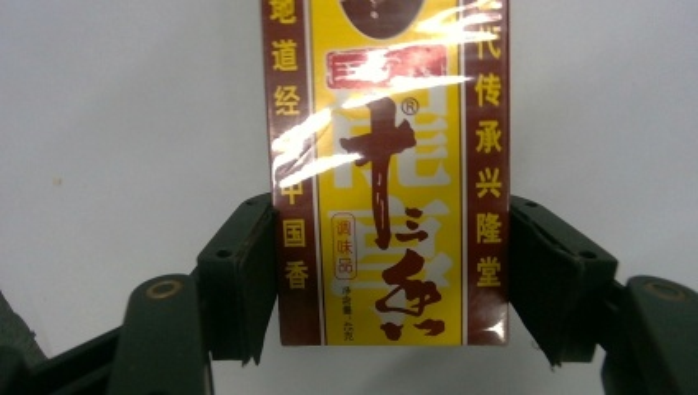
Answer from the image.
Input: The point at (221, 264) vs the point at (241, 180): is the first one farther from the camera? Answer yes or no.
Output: No.
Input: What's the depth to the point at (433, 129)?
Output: Depth: 77 millimeters.
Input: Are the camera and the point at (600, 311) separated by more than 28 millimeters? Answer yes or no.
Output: Yes.
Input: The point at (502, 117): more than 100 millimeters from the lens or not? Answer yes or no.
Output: No.
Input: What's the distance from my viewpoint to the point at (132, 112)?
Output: Roughly 115 millimeters.
